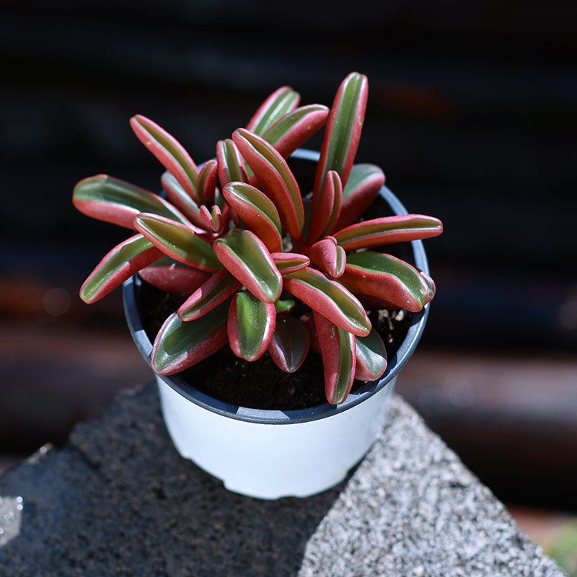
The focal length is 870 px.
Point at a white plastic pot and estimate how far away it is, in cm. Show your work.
Location: (280, 433)
Opposite edges: (190, 459), (427, 314)
Apparent span = √((427 - 190)² + (459 - 314)²) = 278 px
Actual span ≈ 9.3 cm
Distance = focal length · actual span / apparent span = 870 · 9.3 / 278 = 29.1 cm
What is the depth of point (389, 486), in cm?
33.4
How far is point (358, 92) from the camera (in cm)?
27.4
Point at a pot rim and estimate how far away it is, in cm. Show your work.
Location: (298, 412)
Opposite edges: (157, 376), (428, 311)
Apparent span = √((428 - 157)² + (376 - 311)²) = 279 px
Actual span ≈ 8.5 cm
Distance = focal length · actual span / apparent span = 870 · 8.5 / 279 = 26.5 cm
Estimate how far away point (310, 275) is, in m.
0.258
